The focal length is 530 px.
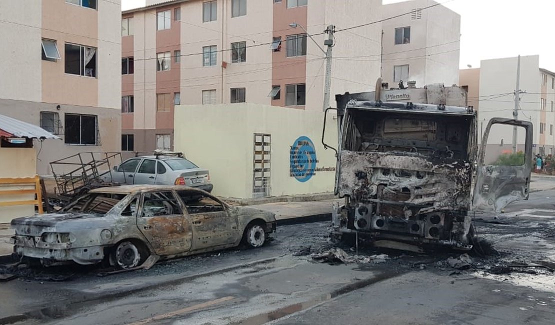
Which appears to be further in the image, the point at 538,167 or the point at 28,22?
the point at 538,167

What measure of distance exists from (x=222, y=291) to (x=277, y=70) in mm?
26981

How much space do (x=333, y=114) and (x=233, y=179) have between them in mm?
5879

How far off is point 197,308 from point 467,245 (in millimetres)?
4769

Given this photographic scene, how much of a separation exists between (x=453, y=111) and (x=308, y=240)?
395cm

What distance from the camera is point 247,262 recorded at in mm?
8750

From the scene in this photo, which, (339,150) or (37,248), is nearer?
(37,248)

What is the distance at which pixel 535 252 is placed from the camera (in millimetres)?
9867

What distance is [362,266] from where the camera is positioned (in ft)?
27.6

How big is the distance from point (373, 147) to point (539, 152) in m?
51.7

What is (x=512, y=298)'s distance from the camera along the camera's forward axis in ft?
21.5

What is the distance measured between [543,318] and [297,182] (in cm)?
1337

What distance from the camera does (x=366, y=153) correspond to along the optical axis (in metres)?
8.96

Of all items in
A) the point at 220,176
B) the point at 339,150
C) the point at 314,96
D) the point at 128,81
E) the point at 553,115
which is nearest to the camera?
the point at 339,150

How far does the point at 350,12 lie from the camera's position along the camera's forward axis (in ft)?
105

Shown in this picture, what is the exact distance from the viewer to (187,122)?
60.6ft

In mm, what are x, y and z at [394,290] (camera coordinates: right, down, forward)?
(1528, 1678, 6891)

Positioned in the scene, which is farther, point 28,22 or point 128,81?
point 128,81

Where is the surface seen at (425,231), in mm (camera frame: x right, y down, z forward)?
(2426, 1129, 8648)

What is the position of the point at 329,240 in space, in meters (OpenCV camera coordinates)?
(1.06, 1.59, 10.74)

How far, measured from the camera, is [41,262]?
25.0 feet

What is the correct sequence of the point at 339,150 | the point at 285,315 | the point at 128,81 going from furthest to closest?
the point at 128,81 > the point at 339,150 > the point at 285,315

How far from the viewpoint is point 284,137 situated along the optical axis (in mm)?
18297
